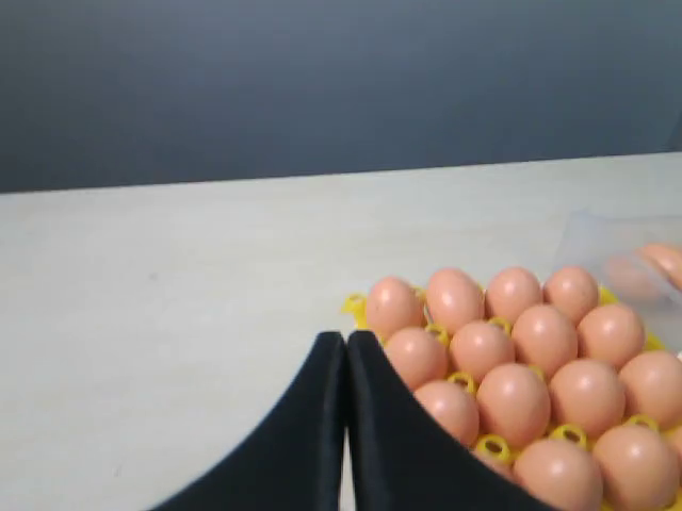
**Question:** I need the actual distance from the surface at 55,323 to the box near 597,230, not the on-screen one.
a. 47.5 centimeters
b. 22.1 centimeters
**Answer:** a.

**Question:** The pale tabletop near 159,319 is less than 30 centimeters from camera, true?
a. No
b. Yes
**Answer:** a.

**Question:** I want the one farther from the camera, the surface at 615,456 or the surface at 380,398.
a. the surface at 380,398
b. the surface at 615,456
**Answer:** b.

